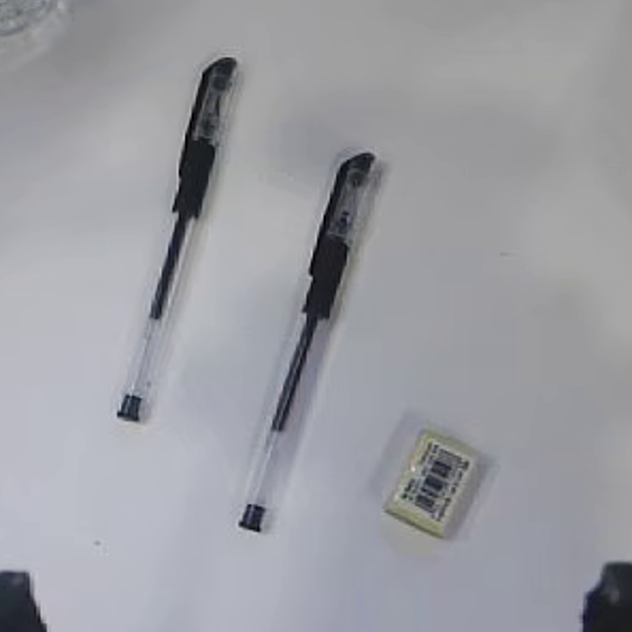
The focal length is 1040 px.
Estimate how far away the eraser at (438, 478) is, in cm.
35.4
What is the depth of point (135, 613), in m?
0.36
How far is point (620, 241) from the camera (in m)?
0.39
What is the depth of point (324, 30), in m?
0.42
